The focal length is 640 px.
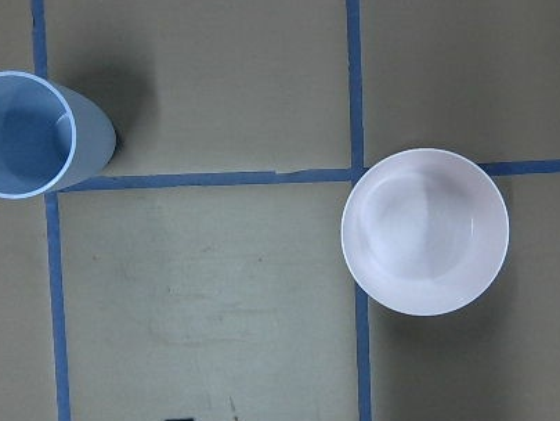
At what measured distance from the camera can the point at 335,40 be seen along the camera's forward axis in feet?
1.59

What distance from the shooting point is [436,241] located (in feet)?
1.60

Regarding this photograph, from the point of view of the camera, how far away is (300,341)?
1.664 feet

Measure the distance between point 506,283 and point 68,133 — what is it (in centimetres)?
35.9

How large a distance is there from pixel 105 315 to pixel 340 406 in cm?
19.9

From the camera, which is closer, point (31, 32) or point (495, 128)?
point (495, 128)

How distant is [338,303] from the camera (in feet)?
1.65

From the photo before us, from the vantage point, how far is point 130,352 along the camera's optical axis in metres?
0.52

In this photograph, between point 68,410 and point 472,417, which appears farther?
point 68,410

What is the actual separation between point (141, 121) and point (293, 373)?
0.753 feet

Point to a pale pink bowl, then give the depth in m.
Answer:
(425, 230), 0.487 m

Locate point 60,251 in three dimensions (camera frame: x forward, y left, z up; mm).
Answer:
(521, 171, -32)

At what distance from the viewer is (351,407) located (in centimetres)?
50.7

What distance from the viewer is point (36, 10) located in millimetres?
507

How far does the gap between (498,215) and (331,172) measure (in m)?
0.13

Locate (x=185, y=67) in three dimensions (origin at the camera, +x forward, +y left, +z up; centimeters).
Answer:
(49.9, 7.2, 11.0)

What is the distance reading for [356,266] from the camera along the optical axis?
0.47 meters
